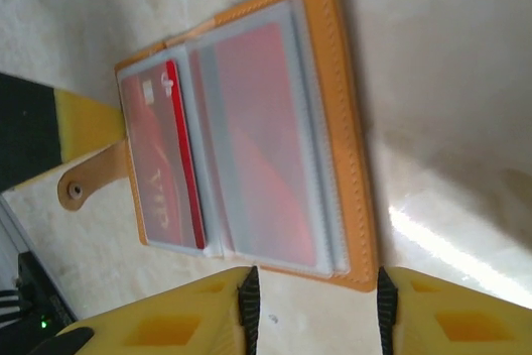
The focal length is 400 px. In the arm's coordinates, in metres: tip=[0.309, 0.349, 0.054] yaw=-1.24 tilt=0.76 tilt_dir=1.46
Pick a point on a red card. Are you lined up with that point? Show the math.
Red card: pixel (160, 162)
Spot straight below the gripper: (404, 232)
Error right in the picture ≈ -0.123 m
Error up in the picture ≈ 0.008 m
Picture right, in the arm's axes = (cos(yaw), sin(yaw)) = (cos(-1.24), sin(-1.24)) = (0.325, -0.946)
Picture up, in the arm's axes = (-sin(yaw), cos(yaw)) = (0.946, 0.325)
Move = error right × picture right + error up × picture up = -0.123 × (0.325, -0.946) + 0.008 × (0.946, 0.325) = (-0.032, 0.119) m
Target = tip + move = (0.309, 0.349) + (-0.032, 0.119) = (0.277, 0.468) m
Distance to move = √((-0.032)² + 0.119²) = 0.123 m
Lined up (within 0.02 m)? 0.123 ≥ 0.02, so no
